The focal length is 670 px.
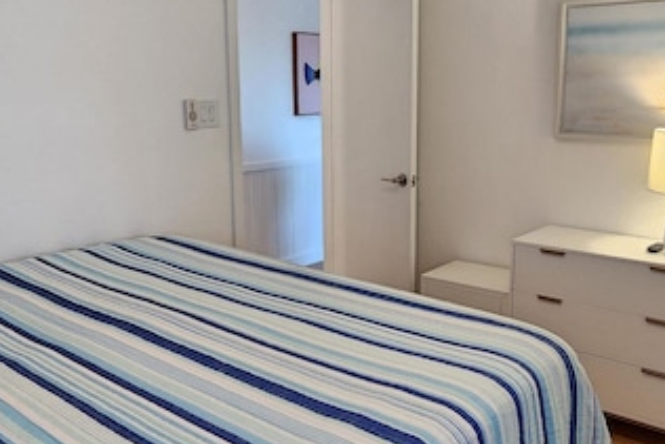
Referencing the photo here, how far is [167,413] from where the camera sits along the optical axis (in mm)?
1232

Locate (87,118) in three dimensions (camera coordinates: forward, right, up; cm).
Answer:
(247, -91, 38)

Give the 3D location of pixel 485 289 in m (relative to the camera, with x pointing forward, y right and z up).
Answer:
(2.92, 0.65, -0.29)

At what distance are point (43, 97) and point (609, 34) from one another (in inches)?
85.3

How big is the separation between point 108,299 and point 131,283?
16cm

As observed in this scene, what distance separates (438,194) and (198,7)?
1.44m

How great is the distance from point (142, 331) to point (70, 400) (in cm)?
37

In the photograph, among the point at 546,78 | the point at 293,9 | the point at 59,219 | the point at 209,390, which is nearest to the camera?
the point at 209,390

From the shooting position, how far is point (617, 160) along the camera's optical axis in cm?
278

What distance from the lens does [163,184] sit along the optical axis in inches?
109

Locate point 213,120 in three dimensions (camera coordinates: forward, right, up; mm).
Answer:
(2892, -517, 439)

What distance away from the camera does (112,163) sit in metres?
2.57

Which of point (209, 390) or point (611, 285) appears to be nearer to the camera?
point (209, 390)

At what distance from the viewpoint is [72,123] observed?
242cm

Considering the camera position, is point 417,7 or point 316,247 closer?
point 417,7

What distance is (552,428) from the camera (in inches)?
57.9

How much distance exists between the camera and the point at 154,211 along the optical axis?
275 cm

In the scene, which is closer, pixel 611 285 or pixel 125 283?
pixel 125 283

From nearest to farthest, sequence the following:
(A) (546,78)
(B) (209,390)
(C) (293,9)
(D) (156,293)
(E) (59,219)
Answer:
(B) (209,390), (D) (156,293), (E) (59,219), (A) (546,78), (C) (293,9)

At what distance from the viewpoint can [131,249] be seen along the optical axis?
244cm

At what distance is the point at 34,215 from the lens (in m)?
2.35

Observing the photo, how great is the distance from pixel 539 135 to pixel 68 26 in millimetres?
1978

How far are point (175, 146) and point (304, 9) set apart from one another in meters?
2.11
